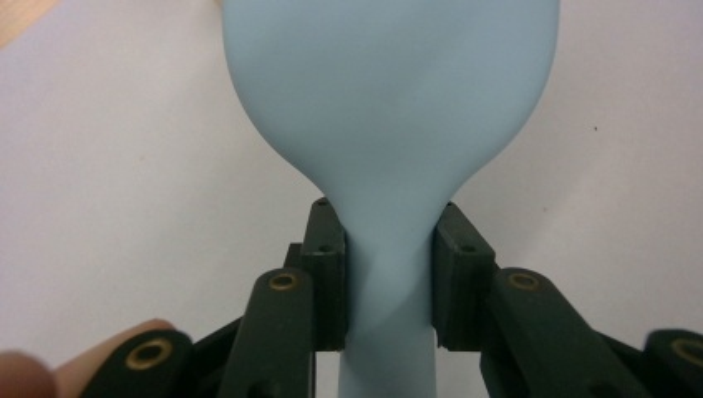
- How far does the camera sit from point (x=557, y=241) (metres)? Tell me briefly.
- Around 0.173m.
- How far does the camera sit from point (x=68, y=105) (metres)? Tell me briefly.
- Around 0.244m.
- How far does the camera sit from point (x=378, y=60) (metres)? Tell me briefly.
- Around 0.062m.
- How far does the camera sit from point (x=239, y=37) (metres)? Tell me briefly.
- Around 0.065m.
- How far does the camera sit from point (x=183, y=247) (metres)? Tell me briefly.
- Around 0.198m.
